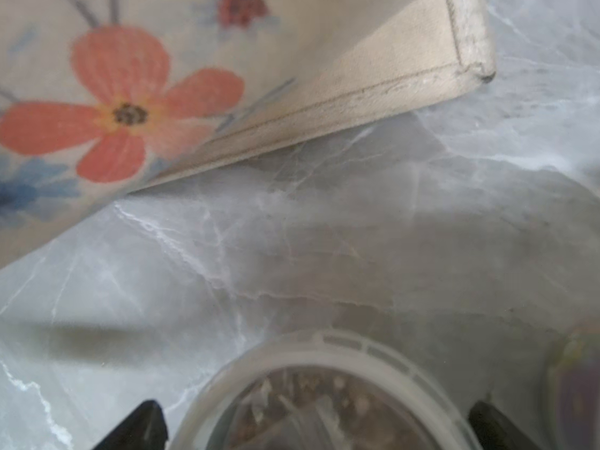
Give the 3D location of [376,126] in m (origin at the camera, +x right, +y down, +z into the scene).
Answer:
(0.032, -0.038, 0.147)

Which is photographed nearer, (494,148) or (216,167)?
(494,148)

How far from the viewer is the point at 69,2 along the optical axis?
47 mm

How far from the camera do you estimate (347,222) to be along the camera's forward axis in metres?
0.143

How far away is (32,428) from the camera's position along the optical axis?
0.529 ft

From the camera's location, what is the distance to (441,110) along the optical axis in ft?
0.464

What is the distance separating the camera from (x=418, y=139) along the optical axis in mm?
142

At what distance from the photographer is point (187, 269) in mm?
156

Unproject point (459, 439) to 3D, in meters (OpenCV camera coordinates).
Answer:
(0.029, 0.037, 0.066)

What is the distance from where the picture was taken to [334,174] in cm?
14.8

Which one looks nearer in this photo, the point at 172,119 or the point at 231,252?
the point at 172,119

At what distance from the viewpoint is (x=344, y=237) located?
0.466 ft

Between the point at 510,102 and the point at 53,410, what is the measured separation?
0.731ft

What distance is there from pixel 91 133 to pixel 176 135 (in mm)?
17

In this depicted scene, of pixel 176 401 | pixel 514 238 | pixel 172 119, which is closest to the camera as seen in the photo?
pixel 172 119

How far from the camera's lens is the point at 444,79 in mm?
140

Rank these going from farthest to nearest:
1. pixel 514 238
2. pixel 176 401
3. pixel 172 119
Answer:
pixel 176 401 > pixel 514 238 > pixel 172 119

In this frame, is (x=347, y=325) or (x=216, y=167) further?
(x=216, y=167)

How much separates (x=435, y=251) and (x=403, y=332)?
0.030m

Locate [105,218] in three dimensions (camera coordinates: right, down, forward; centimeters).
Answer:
(-9.0, -0.3, 17.1)

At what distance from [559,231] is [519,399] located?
0.181 ft

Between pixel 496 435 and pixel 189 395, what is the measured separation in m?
0.112

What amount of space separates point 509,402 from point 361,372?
0.264 ft
